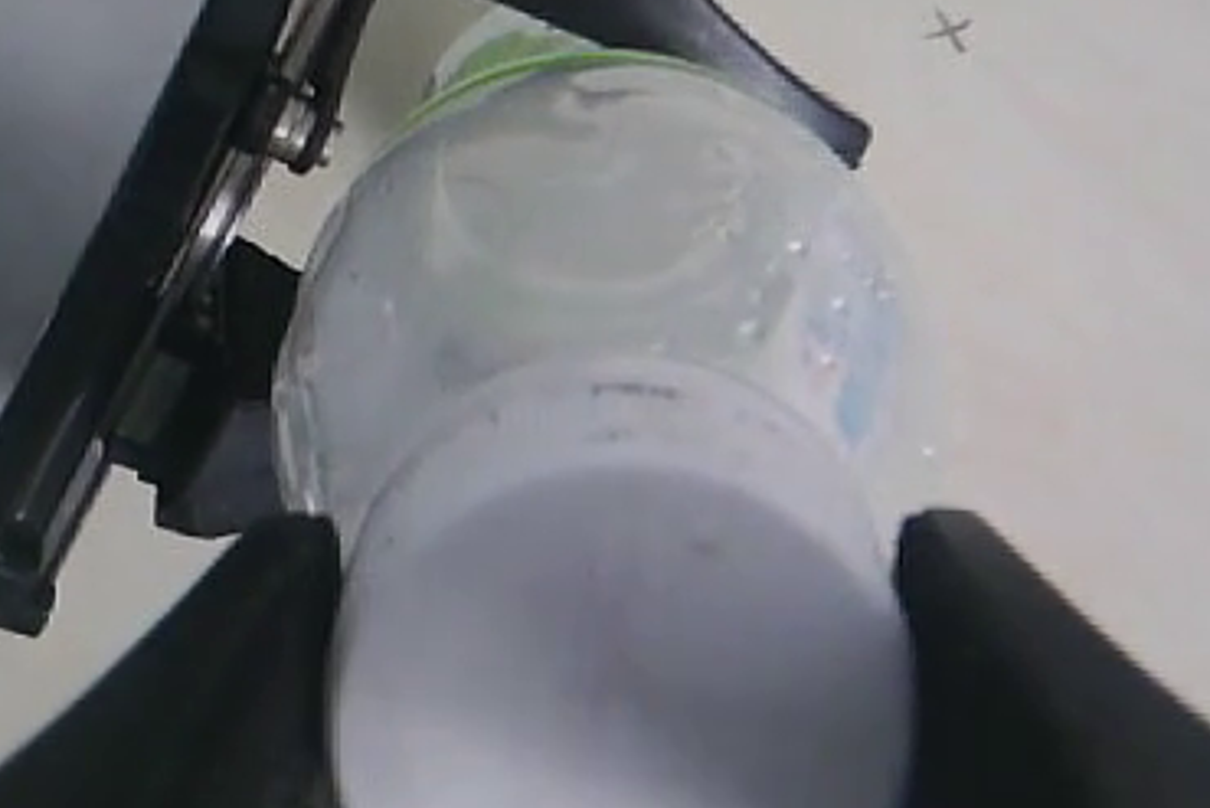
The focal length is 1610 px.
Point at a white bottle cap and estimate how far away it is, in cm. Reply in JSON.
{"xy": [626, 665], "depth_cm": 10.6}
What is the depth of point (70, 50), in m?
0.12
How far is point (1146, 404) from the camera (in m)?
0.33
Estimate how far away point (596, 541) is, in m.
0.10
